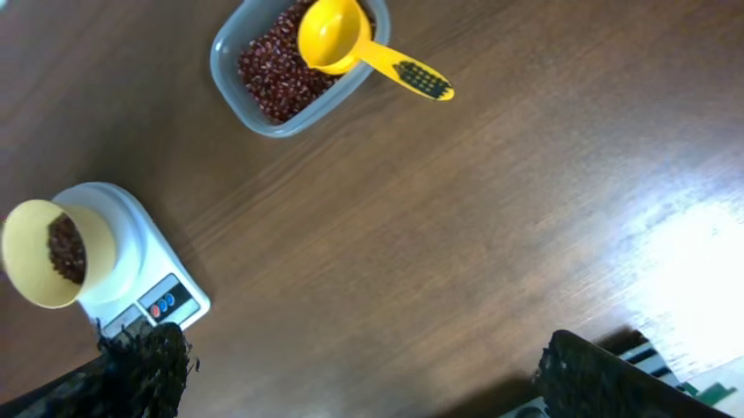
To point right at the yellow scoop at (334, 40), I need to shift 3.3 centimetres left and 6.9 centimetres up.
Along where the gripper points, the separation between its tips and the yellow scoop at (334, 40) is 29.8 centimetres.
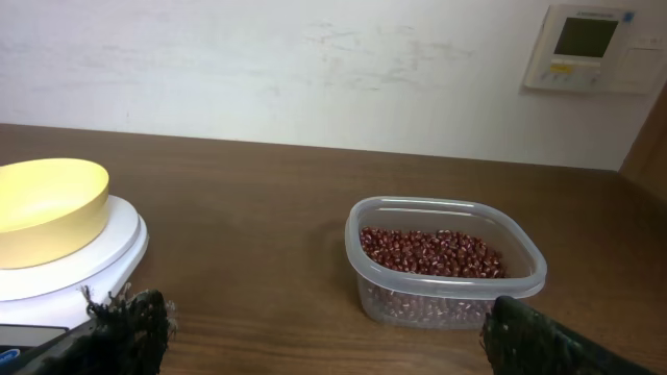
Along where the gripper points, the separation between its tips and the scale at (43, 302) is 12.7 centimetres.
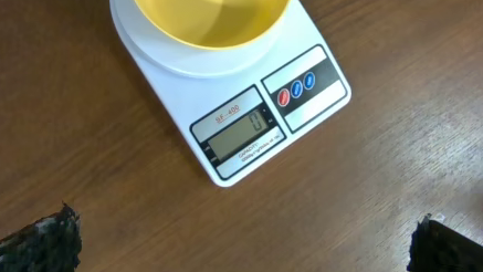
Along where the gripper points, the separation between its tips and the white scale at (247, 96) is 21.2 centimetres.
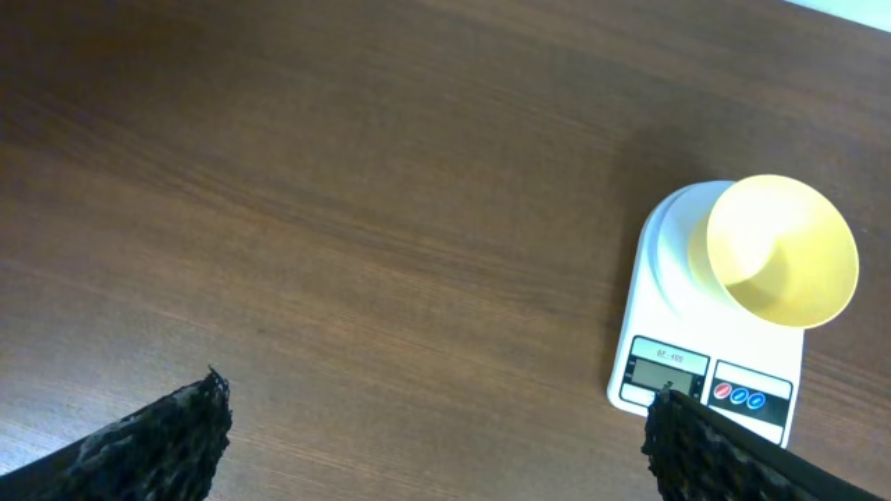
Along where the gripper points, the separation between its tips and the scale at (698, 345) is 23.5 centimetres.
